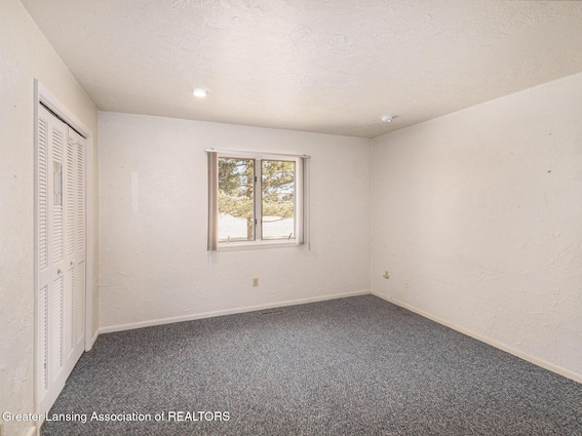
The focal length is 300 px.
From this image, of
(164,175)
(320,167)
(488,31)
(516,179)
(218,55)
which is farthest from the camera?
(320,167)

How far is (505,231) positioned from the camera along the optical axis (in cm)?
274

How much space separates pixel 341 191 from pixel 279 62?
98.5 inches

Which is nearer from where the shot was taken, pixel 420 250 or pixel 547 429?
pixel 547 429

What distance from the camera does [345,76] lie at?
7.62ft

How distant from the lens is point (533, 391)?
2141 millimetres

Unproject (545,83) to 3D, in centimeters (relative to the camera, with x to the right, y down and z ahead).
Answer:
(210, -111, 242)

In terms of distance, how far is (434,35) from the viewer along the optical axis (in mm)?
1749

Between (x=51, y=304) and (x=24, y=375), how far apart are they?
0.57m

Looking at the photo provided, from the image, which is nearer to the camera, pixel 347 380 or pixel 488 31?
pixel 488 31

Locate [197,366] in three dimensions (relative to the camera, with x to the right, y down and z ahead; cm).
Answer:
(-78, 125, 254)

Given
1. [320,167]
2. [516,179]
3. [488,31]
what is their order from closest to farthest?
[488,31] → [516,179] → [320,167]

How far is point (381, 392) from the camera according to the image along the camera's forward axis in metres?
2.16

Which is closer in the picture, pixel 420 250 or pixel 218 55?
pixel 218 55

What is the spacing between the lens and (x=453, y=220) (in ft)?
10.7

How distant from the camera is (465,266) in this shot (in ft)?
10.2

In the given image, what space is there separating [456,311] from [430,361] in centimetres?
91

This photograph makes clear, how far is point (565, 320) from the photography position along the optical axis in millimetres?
2318

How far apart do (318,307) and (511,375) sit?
2156 mm

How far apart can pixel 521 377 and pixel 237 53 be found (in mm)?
3211

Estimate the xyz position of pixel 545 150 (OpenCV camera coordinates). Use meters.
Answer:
(2.12, -0.56, 2.44)

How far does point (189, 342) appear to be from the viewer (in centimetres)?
300

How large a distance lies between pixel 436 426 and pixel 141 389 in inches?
80.1
